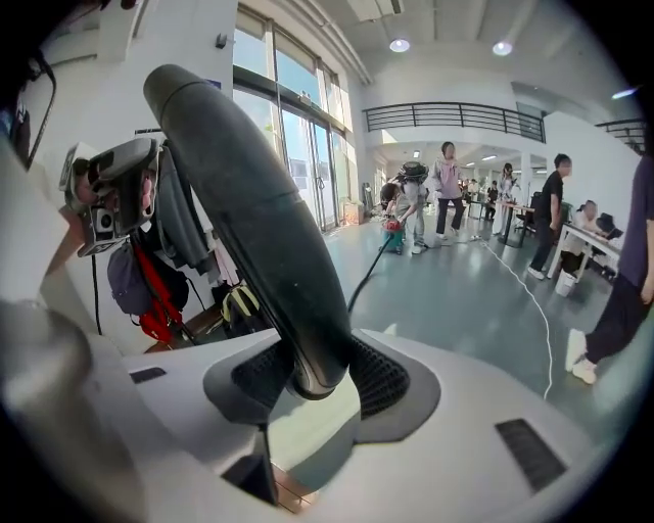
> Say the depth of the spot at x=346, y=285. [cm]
About 155.1 centimetres from the camera.
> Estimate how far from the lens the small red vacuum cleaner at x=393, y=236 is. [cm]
I'd estimate 197.7 centimetres.
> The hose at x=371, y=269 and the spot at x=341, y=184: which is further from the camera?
The spot at x=341, y=184, I'd say.
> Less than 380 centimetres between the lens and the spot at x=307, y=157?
Yep.
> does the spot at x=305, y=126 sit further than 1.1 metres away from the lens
Yep.
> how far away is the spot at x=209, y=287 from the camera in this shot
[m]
1.134 metres.
